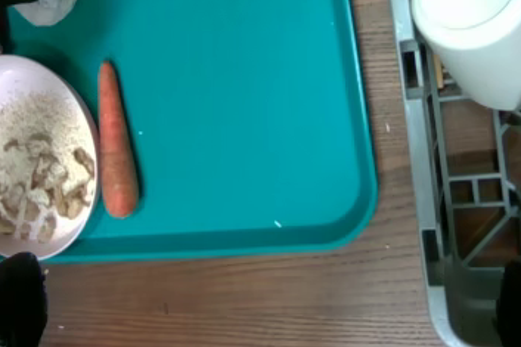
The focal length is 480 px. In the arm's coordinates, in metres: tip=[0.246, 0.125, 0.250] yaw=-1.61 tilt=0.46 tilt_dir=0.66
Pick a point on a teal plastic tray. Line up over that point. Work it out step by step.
Teal plastic tray: at (213, 6)
Spot straight below the gripper: (383, 127)
Gap right in the image ≈ -0.133 m
Gap up in the image ≈ 0.090 m
Image right, in the arm's axes = (cos(yaw), sin(yaw)) = (cos(-1.61), sin(-1.61)) = (-0.039, -0.999)
Image up, in the arm's axes = (-sin(yaw), cos(yaw)) = (0.999, -0.039)
Move = gap right × image right + gap up × image up = -0.133 × (-0.039, -0.999) + 0.090 × (0.999, -0.039) = (0.095, 0.129) m
Goal = tip + move = (0.246, 0.125) + (0.095, 0.129) = (0.341, 0.254) m
Length of the move = √(0.095² + 0.129²) = 0.160 m
Lined up before moving (within 0.02 m)? 0.160 ≥ 0.02, so no
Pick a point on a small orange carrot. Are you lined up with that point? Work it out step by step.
Small orange carrot: at (118, 167)
Spot straight below the gripper: (383, 127)
Gap right in the image ≈ -0.207 m
Gap up in the image ≈ -0.039 m
Image right, in the arm's axes = (cos(yaw), sin(yaw)) = (cos(-1.61), sin(-1.61)) = (-0.039, -0.999)
Image up, in the arm's axes = (-sin(yaw), cos(yaw)) = (0.999, -0.039)
Move = gap right × image right + gap up × image up = -0.207 × (-0.039, -0.999) + (-0.039) × (0.999, -0.039) = (-0.031, 0.208) m
Goal = tip + move = (0.246, 0.125) + (-0.031, 0.208) = (0.215, 0.333) m
Length of the move = √((-0.031)² + 0.208²) = 0.210 m
Lined up (within 0.02 m)? 0.210 ≥ 0.02, so no
